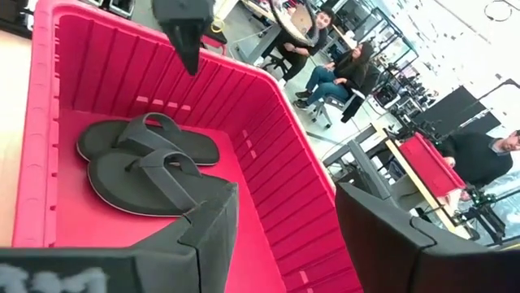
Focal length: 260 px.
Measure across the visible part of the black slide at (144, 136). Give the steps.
Real span ≈ 26.9 cm
Edge pixels: (82, 134), (212, 140)
Span in pixels = √((212 - 82)² + (140 - 134)²) = 130 px
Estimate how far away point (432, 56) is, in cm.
419.5
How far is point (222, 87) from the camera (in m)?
0.58
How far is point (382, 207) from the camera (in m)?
0.08
